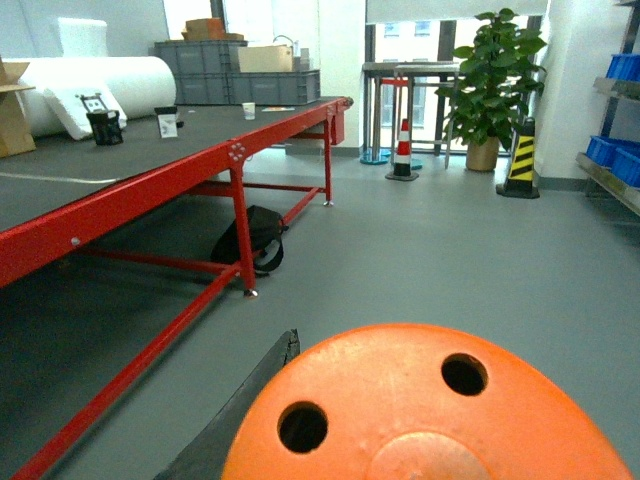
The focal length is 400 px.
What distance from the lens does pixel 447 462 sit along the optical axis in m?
0.067

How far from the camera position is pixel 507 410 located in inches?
2.95

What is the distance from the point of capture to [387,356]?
8.5 cm

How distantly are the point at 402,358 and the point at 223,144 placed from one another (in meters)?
1.723

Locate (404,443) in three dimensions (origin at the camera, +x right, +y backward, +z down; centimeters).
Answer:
(1.4, -6.9, 3.4)

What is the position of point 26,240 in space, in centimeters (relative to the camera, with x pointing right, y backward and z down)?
(-67.8, -90.2, -1.7)

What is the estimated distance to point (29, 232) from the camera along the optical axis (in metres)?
0.908

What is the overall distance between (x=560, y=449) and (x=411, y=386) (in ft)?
0.090

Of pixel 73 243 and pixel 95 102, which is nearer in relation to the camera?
pixel 73 243

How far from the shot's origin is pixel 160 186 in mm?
1318

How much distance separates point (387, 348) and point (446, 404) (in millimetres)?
16

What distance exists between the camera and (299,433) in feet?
0.272

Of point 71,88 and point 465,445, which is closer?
point 465,445

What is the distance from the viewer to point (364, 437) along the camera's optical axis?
0.235 feet

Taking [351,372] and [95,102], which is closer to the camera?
[351,372]

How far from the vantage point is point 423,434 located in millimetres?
70

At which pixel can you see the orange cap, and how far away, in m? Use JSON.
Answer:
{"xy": [430, 410], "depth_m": 0.074}
